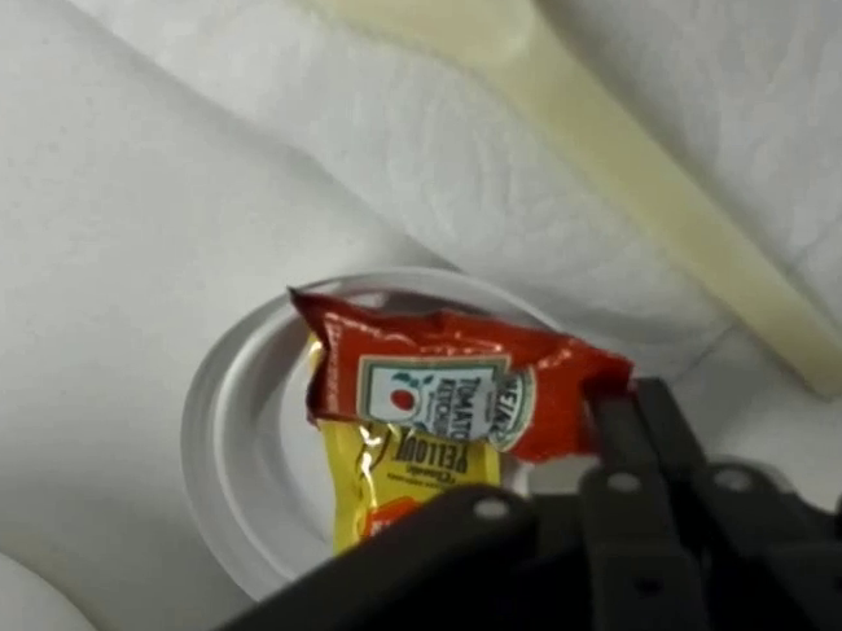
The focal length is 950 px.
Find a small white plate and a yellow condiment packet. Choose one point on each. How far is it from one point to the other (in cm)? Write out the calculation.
Small white plate: at (214, 434), depth: about 20.0 cm
Yellow condiment packet: at (402, 474), depth: about 16.8 cm
Difference across the image: about 4.2 cm
Depth difference = 20.0 - 16.8 = 3.2 cm
Distance = sqrt(difference across the image^2 + depth difference^2) = sqrt(4.2^2 + 3.2^2) = 5.3 cm
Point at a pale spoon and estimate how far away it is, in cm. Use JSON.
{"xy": [580, 97], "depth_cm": 15.8}
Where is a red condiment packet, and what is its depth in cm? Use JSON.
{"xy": [452, 381], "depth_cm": 16.2}
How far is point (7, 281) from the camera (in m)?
0.199
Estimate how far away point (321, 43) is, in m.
0.160
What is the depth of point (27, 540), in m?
0.231
